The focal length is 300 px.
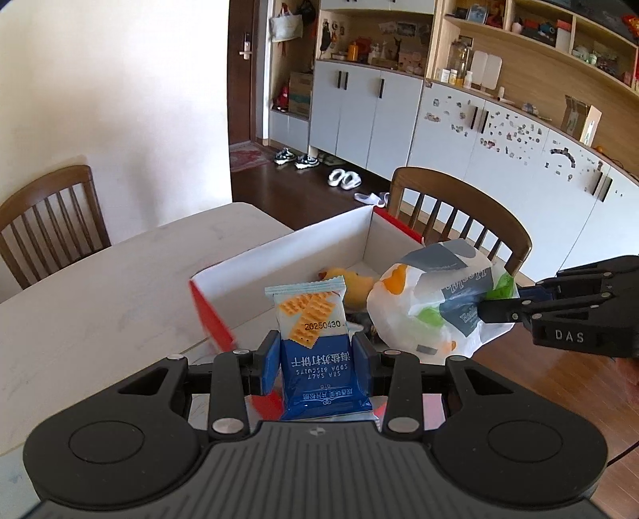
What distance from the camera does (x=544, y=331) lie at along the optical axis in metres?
0.139

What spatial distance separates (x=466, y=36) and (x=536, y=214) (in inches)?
49.71

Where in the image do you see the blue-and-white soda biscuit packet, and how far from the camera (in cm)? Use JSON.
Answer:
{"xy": [314, 343], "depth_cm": 15.1}

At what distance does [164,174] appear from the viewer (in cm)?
105.5

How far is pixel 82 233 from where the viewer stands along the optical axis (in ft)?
2.824

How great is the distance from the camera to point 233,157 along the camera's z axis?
8.605 feet

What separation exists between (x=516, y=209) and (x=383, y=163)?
3.275 feet

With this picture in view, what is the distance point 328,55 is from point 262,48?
0.732 m

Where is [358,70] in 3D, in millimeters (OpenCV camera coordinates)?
(294, -1411, 1797)

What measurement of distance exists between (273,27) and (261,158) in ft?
4.313

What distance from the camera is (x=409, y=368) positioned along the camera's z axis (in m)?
0.090

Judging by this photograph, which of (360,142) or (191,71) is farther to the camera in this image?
(360,142)

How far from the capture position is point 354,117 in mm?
2023

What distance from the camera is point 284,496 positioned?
0.039 meters

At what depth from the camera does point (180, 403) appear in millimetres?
74

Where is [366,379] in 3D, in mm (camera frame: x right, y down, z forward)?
(18, 41, 104)

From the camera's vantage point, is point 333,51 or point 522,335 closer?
point 522,335

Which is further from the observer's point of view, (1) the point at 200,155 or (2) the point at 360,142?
(2) the point at 360,142
